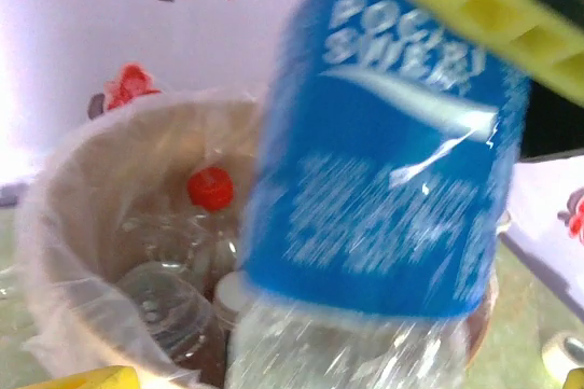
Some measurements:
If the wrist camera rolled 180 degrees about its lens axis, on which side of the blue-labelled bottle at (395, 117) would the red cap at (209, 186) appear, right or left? Right.
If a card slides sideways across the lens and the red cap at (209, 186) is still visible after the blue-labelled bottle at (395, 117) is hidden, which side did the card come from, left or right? Right.
